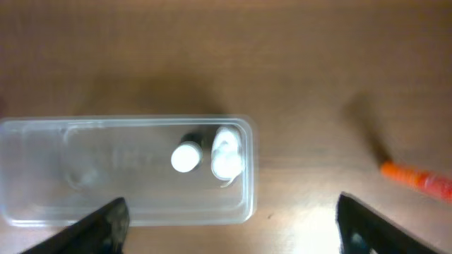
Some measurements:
[INFO] side shift to align with the container at pixel (83, 161): left by 9.4 inches
[INFO] TCP to the container at pixel (83, 161) along tool axis: 9.9 inches
